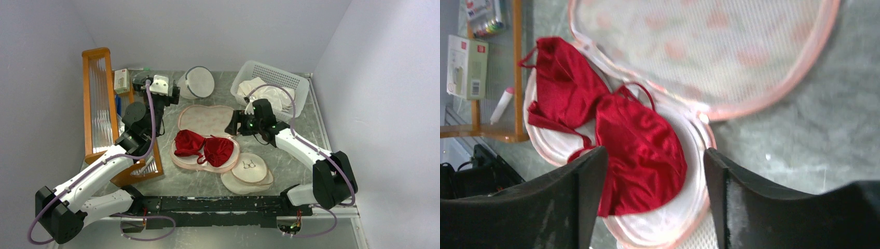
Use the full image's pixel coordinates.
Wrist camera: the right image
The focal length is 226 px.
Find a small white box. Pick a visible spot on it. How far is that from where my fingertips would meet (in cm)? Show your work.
Where the fingertips would meet: at (655, 151), depth ≈ 14.9 cm
Small white box: at (467, 67), depth ≈ 40.8 cm
Forward = object depth - fingertip depth = 40.8 - 14.9 = 25.9 cm
Right of the fingertips ≈ -35.5 cm
Down from the fingertips ≈ -12.1 cm
Distance = sqrt(forward^2 + right^2 + down^2) = sqrt(25.9^2 + (-35.5)^2 + (-12.1)^2) = 45.6 cm
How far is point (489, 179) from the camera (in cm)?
45.0
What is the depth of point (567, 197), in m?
0.087
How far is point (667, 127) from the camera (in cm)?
22.4
